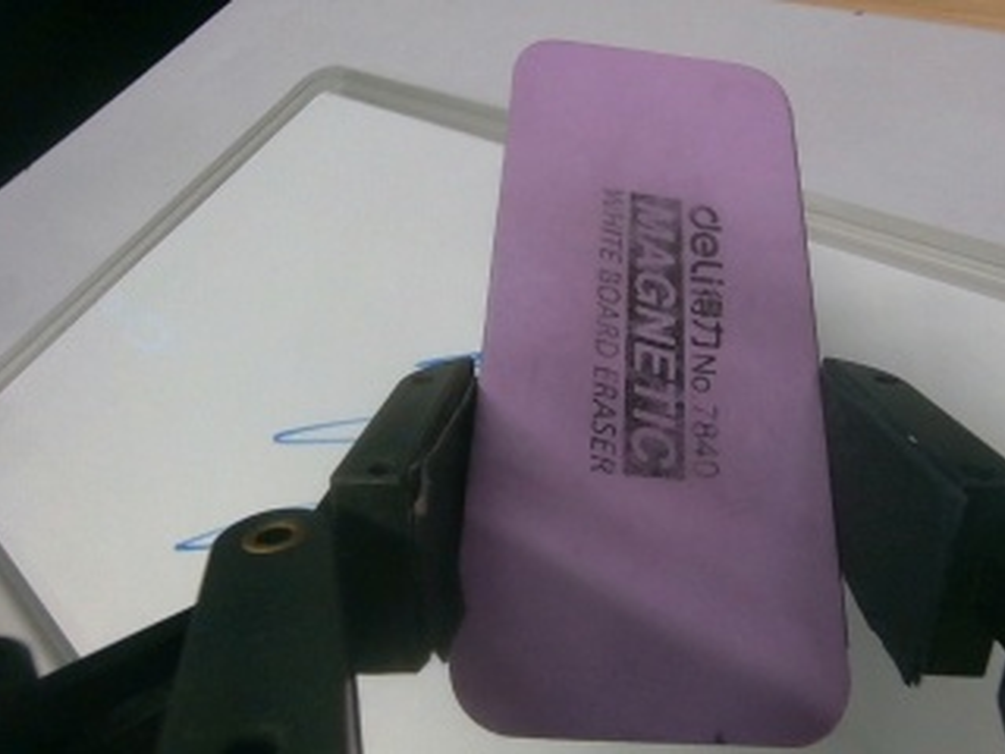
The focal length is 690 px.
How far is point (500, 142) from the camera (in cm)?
28.1
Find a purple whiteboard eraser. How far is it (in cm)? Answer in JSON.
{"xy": [654, 633], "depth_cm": 8.2}
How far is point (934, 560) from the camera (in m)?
0.07
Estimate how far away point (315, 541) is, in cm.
6.5
